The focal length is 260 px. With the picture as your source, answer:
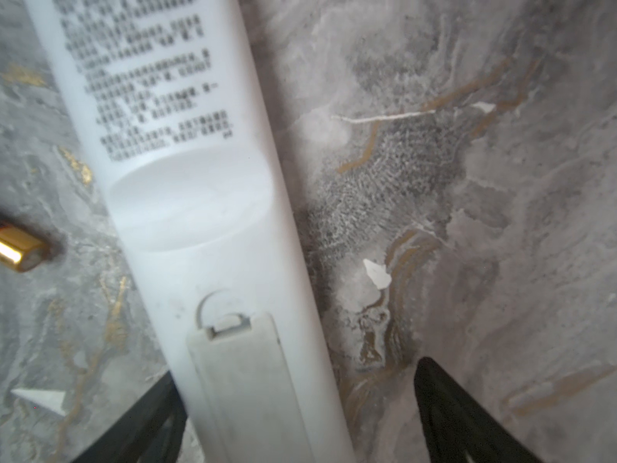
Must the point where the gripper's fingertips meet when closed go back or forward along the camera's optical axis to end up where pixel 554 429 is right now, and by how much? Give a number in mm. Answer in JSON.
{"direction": "forward", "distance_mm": 21}

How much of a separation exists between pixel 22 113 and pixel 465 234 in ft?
0.49

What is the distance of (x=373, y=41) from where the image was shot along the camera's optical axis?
0.08 m

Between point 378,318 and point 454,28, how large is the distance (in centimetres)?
9.3

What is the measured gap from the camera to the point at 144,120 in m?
0.06

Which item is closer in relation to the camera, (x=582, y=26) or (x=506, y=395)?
(x=582, y=26)

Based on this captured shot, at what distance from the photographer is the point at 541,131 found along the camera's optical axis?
89 millimetres

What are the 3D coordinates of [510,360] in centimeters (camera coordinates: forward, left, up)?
(10.7, -8.1, -4.8)

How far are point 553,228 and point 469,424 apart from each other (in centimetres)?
7.3

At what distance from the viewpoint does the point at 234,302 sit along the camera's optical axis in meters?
0.07

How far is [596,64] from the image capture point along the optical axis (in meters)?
0.09

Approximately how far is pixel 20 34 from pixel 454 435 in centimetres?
16.5

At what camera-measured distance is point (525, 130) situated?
0.09 meters

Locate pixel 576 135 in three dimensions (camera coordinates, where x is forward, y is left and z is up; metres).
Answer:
(0.090, -0.091, 0.031)

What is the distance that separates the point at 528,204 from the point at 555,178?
0.01m

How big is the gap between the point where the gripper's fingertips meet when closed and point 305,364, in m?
0.02

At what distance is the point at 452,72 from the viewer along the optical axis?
8.3 cm

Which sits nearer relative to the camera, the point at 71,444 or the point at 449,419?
the point at 449,419

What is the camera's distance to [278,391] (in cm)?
7.6

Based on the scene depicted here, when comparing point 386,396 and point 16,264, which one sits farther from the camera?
point 386,396

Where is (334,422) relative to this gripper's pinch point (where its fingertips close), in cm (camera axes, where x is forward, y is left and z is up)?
(-1.1, -1.2, -0.8)

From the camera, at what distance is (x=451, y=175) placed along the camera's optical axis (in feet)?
0.29

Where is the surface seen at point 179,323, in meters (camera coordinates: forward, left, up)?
(0.070, 0.036, -0.024)

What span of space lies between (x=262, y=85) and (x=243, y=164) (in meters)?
0.03

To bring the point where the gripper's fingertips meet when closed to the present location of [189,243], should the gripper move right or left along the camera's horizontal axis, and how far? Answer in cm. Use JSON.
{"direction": "left", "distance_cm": 2.8}
